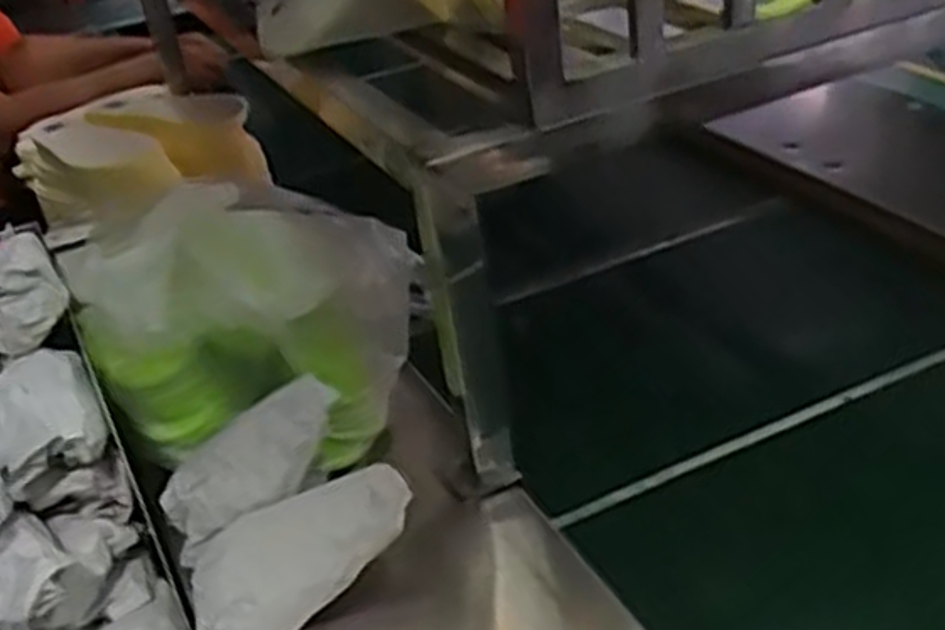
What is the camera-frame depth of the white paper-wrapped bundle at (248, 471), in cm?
74.2
